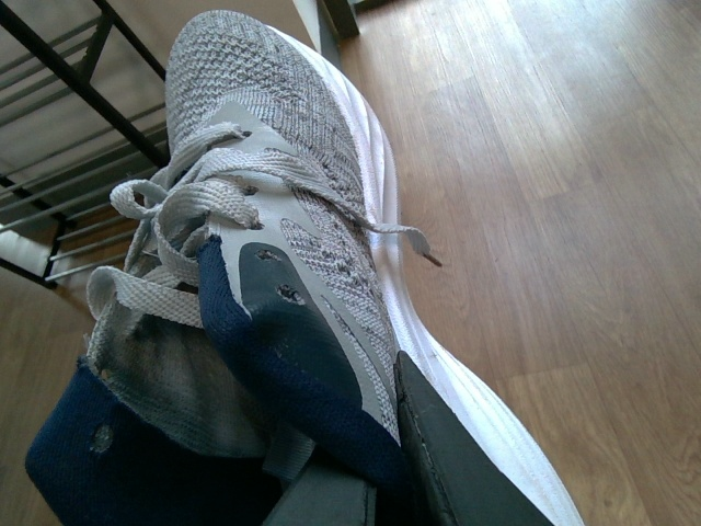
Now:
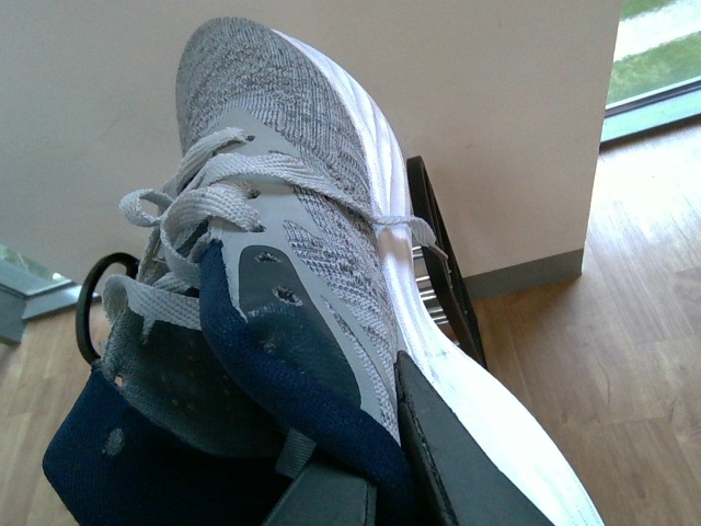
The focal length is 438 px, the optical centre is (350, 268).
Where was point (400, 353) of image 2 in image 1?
on the gripper
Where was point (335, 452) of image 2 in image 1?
on the gripper
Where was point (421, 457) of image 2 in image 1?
on the gripper
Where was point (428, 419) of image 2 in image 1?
on the gripper
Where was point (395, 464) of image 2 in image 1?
on the gripper
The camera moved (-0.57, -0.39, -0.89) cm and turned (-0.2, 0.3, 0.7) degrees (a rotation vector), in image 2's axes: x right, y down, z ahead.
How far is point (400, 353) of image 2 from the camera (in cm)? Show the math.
In image 1: it moves with the camera, so can't triangulate
Estimated depth ≈ 9.1 cm
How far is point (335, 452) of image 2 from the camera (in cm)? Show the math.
In image 1: it moves with the camera, so can't triangulate
Estimated depth ≈ 6.5 cm
